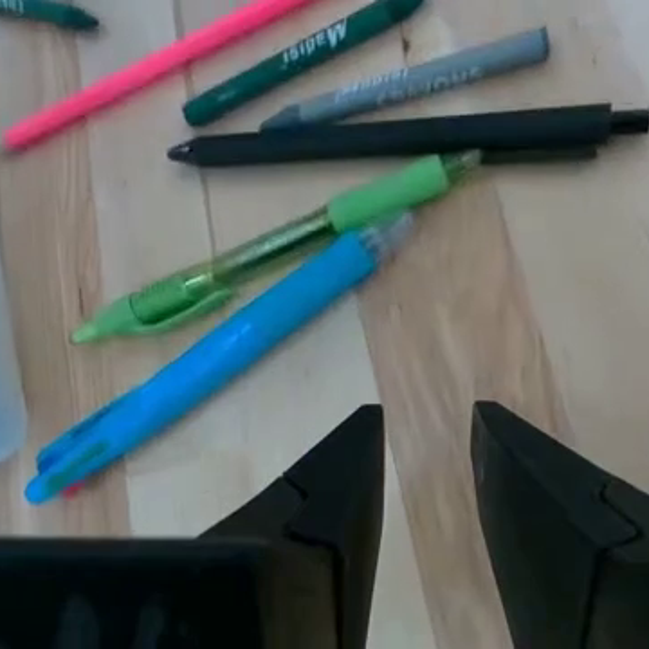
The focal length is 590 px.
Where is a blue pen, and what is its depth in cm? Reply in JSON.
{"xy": [159, 402], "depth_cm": 17.1}
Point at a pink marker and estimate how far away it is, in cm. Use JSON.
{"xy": [235, 26], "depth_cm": 19.6}
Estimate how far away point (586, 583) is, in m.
0.060
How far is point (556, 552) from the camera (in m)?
0.068
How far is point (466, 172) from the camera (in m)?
0.162
